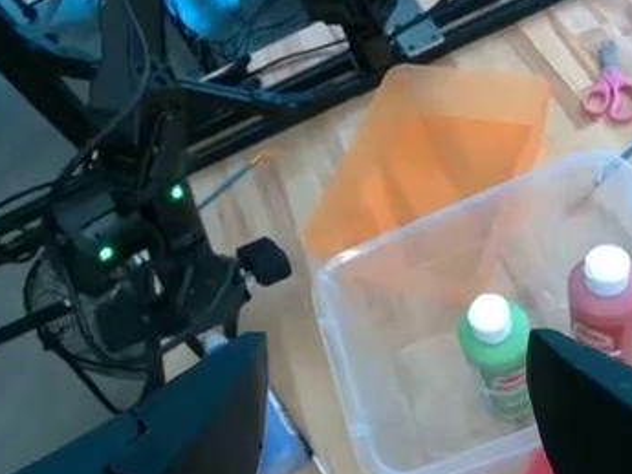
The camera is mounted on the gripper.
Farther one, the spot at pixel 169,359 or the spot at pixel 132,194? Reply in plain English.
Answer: The spot at pixel 169,359 sits farther back.
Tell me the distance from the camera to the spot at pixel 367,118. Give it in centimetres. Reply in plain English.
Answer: 67.0cm.
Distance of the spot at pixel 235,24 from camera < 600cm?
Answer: yes
